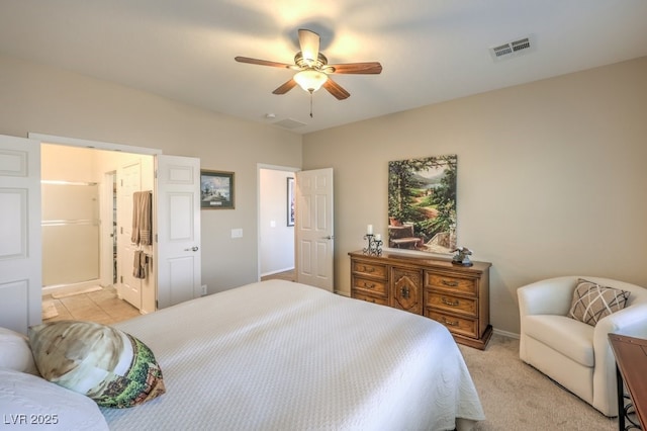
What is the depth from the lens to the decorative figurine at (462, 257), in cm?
318.4
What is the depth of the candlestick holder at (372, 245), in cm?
399.4
